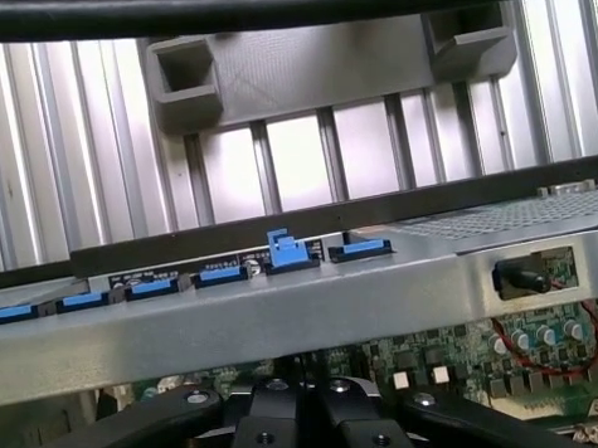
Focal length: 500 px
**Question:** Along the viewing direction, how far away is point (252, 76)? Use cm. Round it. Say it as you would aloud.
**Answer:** Twenty-eight centimetres

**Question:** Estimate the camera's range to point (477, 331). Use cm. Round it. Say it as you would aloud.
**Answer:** Twenty-seven centimetres

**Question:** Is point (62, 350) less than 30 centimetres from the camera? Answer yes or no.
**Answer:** Yes

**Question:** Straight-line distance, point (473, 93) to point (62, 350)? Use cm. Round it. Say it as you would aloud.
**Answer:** Twenty-six centimetres

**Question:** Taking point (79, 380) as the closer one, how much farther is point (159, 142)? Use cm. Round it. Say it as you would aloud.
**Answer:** Seventeen centimetres

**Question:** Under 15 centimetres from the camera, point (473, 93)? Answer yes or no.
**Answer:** No

